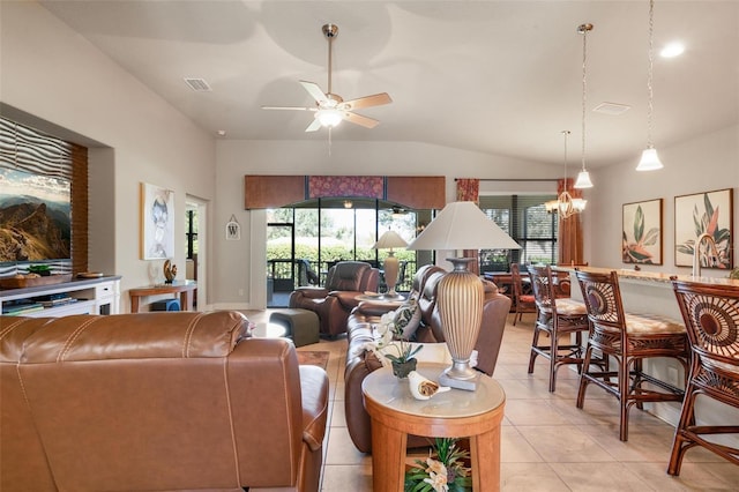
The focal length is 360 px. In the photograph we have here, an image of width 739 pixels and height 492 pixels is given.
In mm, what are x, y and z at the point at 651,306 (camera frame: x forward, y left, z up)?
(2770, -2148, -461)

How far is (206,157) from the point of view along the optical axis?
6.62 meters

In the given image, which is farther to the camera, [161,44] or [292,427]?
[161,44]

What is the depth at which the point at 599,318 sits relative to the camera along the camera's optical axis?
256 cm

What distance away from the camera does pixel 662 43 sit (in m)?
3.20

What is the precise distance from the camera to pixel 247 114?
567 centimetres

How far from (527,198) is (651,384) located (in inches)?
218

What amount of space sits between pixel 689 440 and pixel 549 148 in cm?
539

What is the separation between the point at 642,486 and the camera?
6.25ft

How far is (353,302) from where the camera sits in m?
4.97

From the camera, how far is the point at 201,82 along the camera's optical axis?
452cm

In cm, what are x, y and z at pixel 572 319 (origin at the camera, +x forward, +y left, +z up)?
(322, -179, -65)

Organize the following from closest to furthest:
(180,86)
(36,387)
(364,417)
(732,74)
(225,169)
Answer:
(36,387) < (364,417) < (732,74) < (180,86) < (225,169)

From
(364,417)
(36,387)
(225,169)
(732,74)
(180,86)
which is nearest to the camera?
(36,387)

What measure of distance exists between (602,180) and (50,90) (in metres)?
8.18

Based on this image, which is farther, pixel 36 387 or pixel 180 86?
pixel 180 86

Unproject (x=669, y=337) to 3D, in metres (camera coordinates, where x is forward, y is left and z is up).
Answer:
(2.36, -1.94, -0.59)

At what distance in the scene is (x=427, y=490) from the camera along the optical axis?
1.53 m

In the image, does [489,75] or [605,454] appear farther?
[489,75]

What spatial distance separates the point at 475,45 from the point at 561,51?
0.83 metres

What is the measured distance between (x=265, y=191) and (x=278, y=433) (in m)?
6.38

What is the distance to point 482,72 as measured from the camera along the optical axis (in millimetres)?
4043

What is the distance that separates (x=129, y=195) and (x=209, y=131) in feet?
8.68
